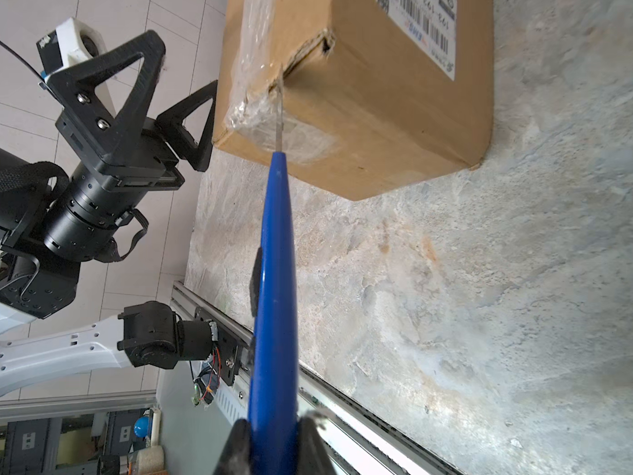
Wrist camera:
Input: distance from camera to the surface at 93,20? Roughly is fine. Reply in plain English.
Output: Around 62 cm.
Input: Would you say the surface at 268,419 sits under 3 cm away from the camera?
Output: No.
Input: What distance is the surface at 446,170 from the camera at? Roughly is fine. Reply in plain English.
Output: 25 cm, roughly.
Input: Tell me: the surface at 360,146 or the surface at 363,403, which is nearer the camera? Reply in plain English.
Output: It's the surface at 360,146.
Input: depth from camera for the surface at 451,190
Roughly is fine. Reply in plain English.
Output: Estimated at 26 cm.
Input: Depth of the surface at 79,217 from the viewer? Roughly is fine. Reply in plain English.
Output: It's 25 cm away.
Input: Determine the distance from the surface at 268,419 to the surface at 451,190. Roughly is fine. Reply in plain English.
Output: I'd say 23 cm.
